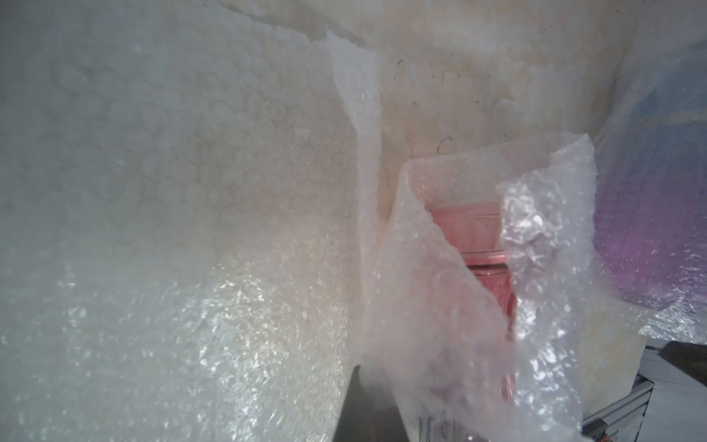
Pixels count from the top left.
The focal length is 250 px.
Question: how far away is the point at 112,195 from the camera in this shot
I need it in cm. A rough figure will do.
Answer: The point at 112,195 sits about 11 centimetres away.

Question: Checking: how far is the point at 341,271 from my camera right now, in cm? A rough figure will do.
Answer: That's 17 centimetres.

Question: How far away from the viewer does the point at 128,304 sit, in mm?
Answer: Its depth is about 124 millimetres.

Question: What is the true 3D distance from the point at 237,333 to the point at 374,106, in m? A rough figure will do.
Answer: Somewhere around 0.16 metres.

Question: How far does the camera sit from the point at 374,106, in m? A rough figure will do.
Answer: Close to 0.16 metres.

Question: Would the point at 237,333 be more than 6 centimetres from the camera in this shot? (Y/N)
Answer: Y

